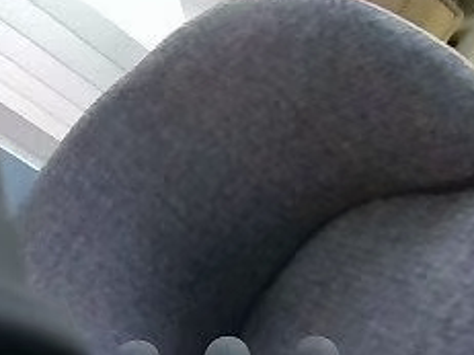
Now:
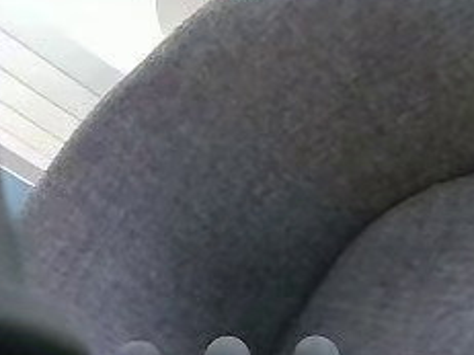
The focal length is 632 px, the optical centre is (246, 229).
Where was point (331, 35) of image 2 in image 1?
[284, 70]
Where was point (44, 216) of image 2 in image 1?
[43, 202]
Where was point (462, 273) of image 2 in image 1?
[373, 287]
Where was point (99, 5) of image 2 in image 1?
out of view
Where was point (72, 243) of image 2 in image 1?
[66, 227]
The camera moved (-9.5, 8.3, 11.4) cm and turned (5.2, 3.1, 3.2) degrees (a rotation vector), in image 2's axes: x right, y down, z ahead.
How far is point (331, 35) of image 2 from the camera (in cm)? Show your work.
Same point in image 1: (284, 70)
Lens distortion: small
Corrected for the turn = (284, 70) rotated by (-5.2, -3.1, -3.2) degrees = (242, 129)
Shift in y = 129 − 35 = 94 px
Pixels from centre = 129 − 229 = -100 px
Depth = (focal length × move down − pixels from centre × move ahead) ÷ shift = (632 × 8.3 − (-100) × 11.4) ÷ 94 = (5245.6 − (-1140)) ÷ 94 = 6385.6 ÷ 94 = 67.9 cm
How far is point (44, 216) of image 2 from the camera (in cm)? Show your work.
Same point in image 1: (43, 202)
Lens distortion: small
Corrected for the turn = (43, 202) rotated by (-5.2, -3.1, -3.2) degrees = (5, 272)
Shift in y = 272 − 216 = 56 px
Pixels from centre = 272 − 229 = 43 px
Depth = (focal length × move down − pixels from centre × move ahead) ÷ shift = (632 × 8.3 − 43 × 11.4) ÷ 56 = (5245.6 − 490.2) ÷ 56 = 4755.4 ÷ 56 = 84.9 cm
